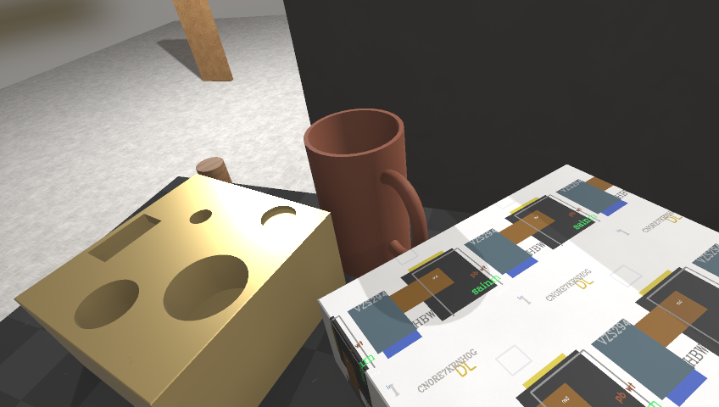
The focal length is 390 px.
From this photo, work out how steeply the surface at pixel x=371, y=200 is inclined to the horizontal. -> Roughly 90 deg.
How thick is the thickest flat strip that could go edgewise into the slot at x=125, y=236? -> Roughly 2 cm.
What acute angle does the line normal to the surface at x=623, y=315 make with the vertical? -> Roughly 0 deg.
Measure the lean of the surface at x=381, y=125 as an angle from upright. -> Roughly 0 deg.
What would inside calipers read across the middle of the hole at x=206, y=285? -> Roughly 5 cm.
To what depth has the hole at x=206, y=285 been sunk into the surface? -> Roughly 3 cm.
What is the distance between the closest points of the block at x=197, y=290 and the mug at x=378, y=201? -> Roughly 1 cm.
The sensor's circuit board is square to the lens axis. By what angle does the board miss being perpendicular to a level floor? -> Roughly 37 deg.
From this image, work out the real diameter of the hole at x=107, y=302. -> Roughly 3 cm.
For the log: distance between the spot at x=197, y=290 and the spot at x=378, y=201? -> Roughly 13 cm.
